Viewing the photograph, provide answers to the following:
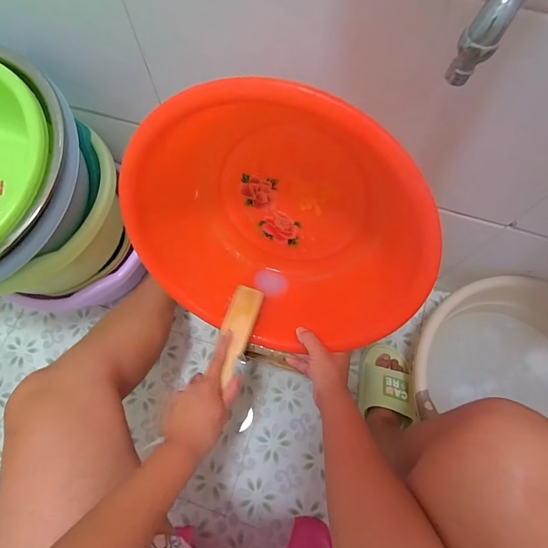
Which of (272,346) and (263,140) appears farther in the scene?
(272,346)

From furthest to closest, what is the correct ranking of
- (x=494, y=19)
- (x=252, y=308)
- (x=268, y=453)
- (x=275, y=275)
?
(x=268, y=453) > (x=275, y=275) > (x=252, y=308) > (x=494, y=19)

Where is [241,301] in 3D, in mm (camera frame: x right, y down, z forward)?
(-48, 42, 513)

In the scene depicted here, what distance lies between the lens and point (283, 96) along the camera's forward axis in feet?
0.908

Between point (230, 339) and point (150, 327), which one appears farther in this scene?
point (150, 327)

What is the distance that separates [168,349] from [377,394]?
0.465 meters

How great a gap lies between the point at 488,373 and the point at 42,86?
931 millimetres

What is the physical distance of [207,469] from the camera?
2.313ft

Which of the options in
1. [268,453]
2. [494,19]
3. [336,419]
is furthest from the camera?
[268,453]

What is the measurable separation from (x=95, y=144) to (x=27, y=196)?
0.736 ft

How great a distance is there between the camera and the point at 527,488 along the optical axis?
0.263 meters

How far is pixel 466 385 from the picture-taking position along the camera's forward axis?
70.9cm

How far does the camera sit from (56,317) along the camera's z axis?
809mm

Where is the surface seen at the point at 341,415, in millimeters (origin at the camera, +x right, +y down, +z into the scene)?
(79, 165, 399)

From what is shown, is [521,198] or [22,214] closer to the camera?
[22,214]

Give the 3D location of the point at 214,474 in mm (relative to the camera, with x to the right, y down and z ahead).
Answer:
(-122, 412, 702)

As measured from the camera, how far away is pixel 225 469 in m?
0.704

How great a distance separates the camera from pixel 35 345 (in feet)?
2.593

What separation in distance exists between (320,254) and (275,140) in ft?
0.577

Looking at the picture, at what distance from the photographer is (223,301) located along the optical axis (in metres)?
0.571

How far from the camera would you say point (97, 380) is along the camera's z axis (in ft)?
1.406

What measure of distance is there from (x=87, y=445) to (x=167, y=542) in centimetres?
14.4

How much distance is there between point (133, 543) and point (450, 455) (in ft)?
0.934
